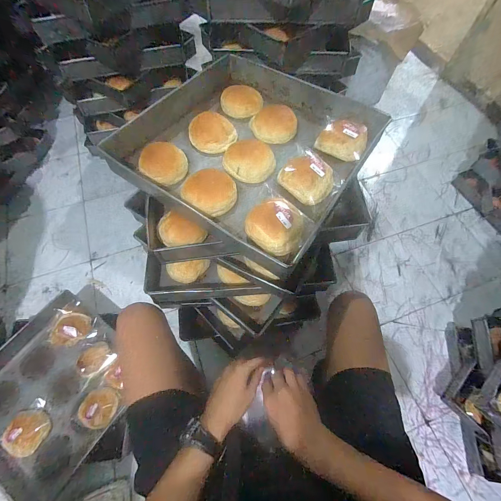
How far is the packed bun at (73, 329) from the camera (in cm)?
83.3
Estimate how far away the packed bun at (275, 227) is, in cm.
44.3
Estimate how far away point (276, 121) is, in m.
0.56
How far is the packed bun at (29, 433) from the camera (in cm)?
71.8
